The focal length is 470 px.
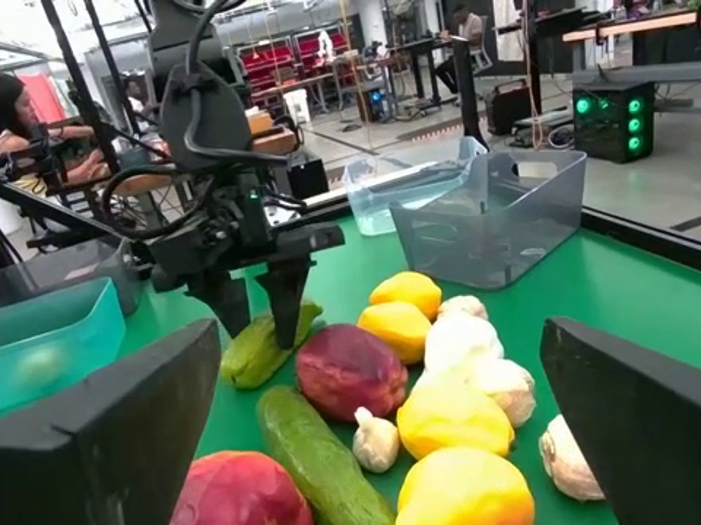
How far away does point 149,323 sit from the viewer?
0.604 m

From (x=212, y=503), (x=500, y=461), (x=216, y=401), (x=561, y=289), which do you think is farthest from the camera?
(x=561, y=289)

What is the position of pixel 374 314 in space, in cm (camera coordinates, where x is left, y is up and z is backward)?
(-1.9, -4.2, -39.1)

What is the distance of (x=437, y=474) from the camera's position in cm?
23.0

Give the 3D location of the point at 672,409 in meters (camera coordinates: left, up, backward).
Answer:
(-0.048, -0.022, -0.074)

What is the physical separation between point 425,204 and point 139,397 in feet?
2.040

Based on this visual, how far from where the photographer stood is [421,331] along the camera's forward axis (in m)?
0.372

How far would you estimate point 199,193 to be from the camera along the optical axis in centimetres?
37.4

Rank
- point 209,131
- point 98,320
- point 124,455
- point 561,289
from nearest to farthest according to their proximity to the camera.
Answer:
1. point 124,455
2. point 209,131
3. point 561,289
4. point 98,320

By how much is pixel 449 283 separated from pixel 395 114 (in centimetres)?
439.5

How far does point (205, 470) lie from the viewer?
0.230 metres

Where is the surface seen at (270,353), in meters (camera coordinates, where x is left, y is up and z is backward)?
(0.070, -0.079, -0.414)

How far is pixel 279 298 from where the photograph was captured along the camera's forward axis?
39.9 cm

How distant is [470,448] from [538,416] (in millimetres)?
96

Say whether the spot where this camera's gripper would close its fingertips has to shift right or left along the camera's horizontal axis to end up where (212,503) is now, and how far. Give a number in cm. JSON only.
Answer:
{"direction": "left", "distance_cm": 6.8}

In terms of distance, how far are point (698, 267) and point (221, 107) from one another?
0.423 m

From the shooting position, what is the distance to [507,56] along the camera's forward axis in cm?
426.6

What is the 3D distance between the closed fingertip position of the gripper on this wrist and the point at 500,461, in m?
0.162

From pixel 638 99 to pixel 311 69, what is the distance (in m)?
2.695

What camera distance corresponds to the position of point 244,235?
38.6 centimetres

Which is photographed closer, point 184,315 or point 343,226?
point 184,315

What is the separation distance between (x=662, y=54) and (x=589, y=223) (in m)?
4.067

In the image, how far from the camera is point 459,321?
1.145 ft

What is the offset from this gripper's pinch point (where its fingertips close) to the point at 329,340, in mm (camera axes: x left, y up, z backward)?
(21, -38, -232)

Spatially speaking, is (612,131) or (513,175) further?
(612,131)

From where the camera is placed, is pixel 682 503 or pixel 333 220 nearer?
pixel 682 503

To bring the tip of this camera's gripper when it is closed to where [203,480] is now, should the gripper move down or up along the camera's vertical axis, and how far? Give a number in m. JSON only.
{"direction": "down", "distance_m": 0.085}
